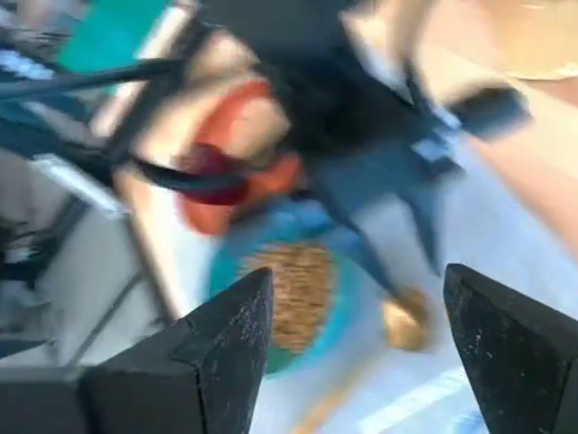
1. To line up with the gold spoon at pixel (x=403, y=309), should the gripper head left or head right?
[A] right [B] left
A
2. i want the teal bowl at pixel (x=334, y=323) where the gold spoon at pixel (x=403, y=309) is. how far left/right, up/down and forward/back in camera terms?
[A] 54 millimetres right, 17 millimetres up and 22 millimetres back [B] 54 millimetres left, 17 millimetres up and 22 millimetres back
A
